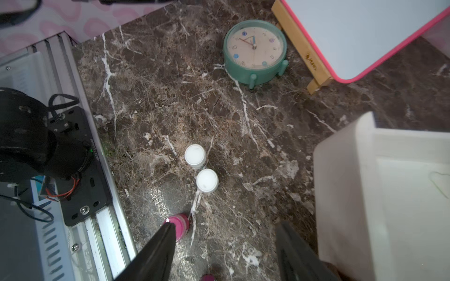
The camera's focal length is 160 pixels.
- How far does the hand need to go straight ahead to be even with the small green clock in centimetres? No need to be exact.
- about 30 centimeters
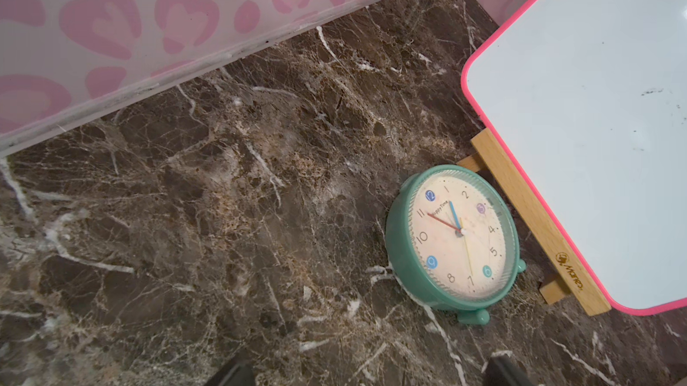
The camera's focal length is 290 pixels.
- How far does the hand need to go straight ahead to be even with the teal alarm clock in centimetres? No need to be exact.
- about 15 centimeters
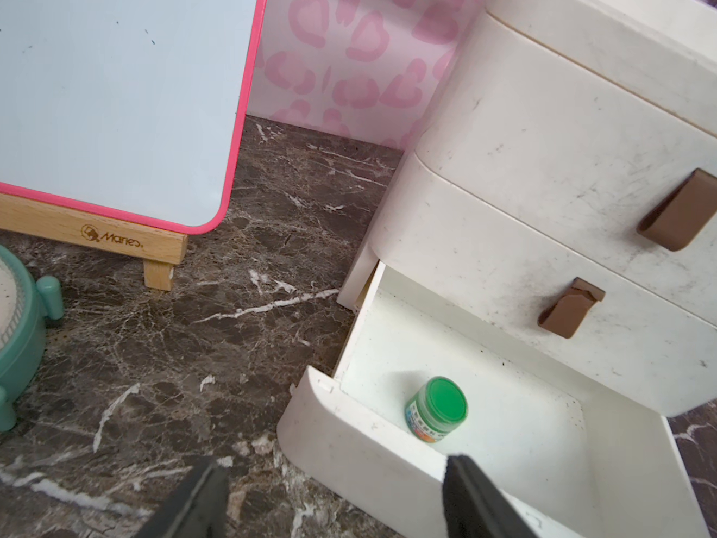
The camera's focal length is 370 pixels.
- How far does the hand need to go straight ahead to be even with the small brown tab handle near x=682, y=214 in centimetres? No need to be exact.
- about 11 centimeters
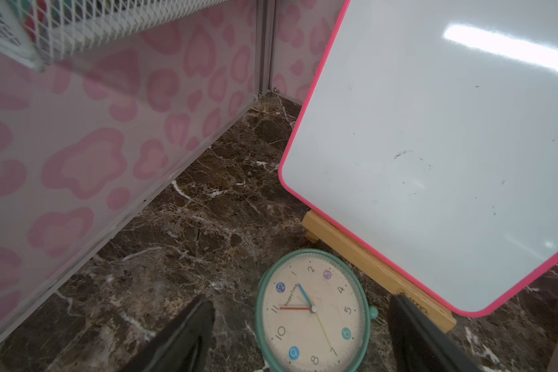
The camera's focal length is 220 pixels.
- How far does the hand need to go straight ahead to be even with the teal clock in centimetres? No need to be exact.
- about 9 centimeters
